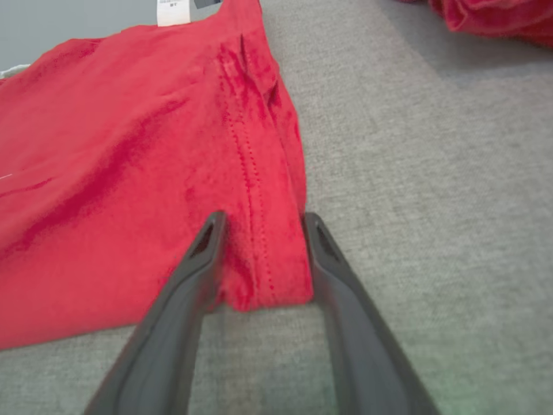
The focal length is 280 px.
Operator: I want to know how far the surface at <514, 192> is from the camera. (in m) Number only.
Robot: 0.092
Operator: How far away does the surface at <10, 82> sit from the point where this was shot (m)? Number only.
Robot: 0.208
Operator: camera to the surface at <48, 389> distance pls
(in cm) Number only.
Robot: 8.9
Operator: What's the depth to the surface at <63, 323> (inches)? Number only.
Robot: 3.9
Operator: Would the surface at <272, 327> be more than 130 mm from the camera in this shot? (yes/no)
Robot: No
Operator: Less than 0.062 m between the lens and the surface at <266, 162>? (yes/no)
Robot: No
